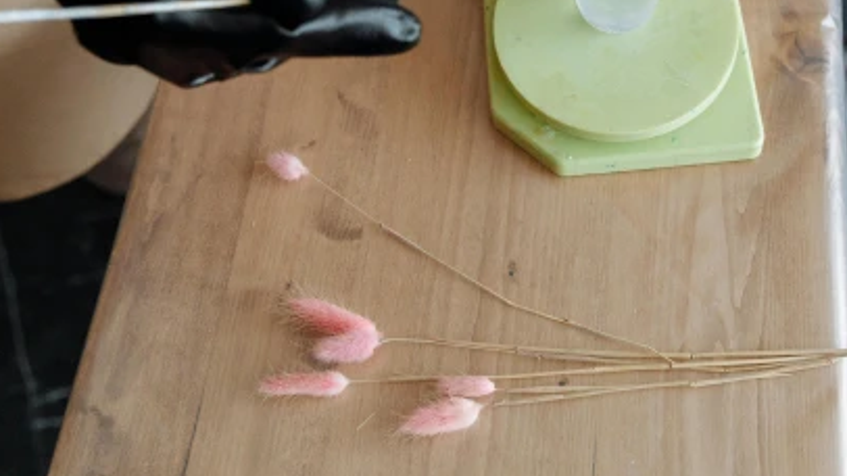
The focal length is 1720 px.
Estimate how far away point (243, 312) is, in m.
0.826
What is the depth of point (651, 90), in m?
0.855
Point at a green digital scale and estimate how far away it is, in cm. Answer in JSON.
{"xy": [614, 72], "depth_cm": 86.4}
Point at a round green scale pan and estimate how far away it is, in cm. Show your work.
Position in the image: (618, 61)
Edges: (497, 51), (737, 49)
Apparent span = √((737 − 497)² + (51 − 49)²) = 240 px
Physical span ≈ 12.1 cm
Distance = focal length × physical span / apparent span = 1720 × 12.1 / 240 = 86.7 cm
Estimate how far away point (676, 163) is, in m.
0.850
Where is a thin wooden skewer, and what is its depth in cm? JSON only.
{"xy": [230, 1], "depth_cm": 77.3}
